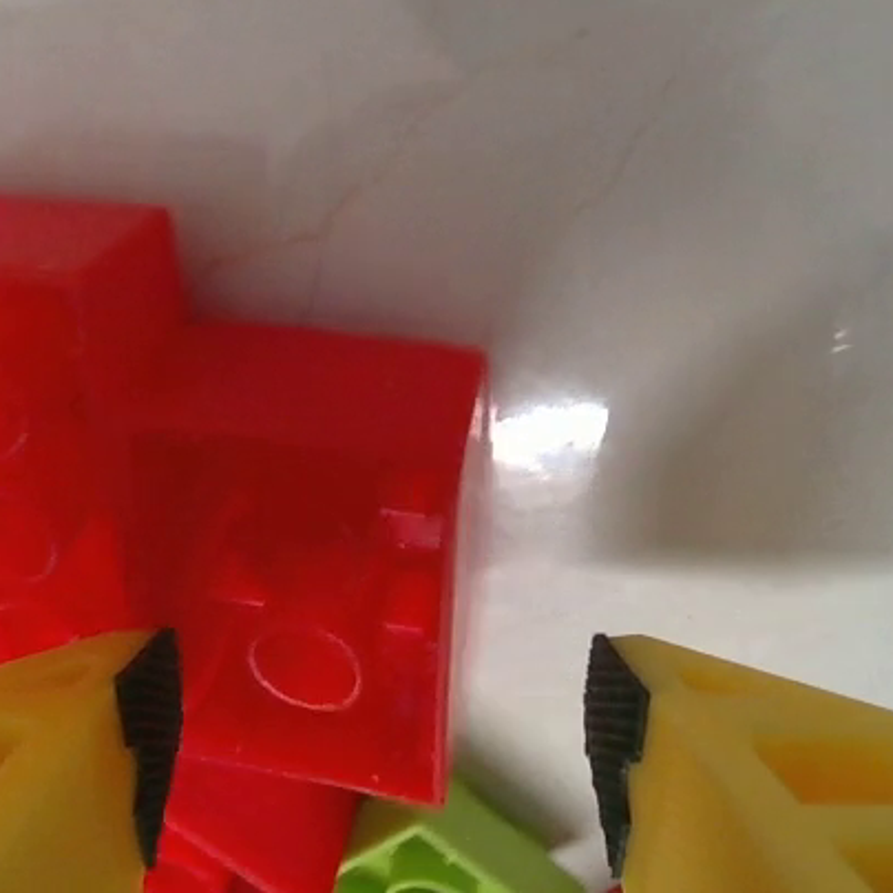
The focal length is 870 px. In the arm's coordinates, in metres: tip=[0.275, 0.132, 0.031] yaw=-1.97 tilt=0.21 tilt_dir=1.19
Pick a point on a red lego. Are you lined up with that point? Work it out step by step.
Red lego: at (312, 562)
Going straight down, the gripper lands at: (386, 673)
Gap right in the picture: about -0.006 m
Gap up in the picture: about 0.017 m
Picture right, in the arm's axes = (cos(yaw), sin(yaw)) = (cos(-1.97), sin(-1.97)) = (-0.389, -0.921)
Picture up, in the arm's axes = (-sin(yaw), cos(yaw)) = (0.921, -0.389)
Move = gap right * picture right + gap up * picture up = -0.006 * (-0.389, -0.921) + 0.017 * (0.921, -0.389) = (0.018, -0.001) m
Target = tip + move = (0.275, 0.132) + (0.018, -0.001) = (0.293, 0.131) m
Length of the move = sqrt(0.018^2 + (-0.001)^2) = 0.018 m
Lined up (within 0.02 m)? 0.018 < 0.02, so yes
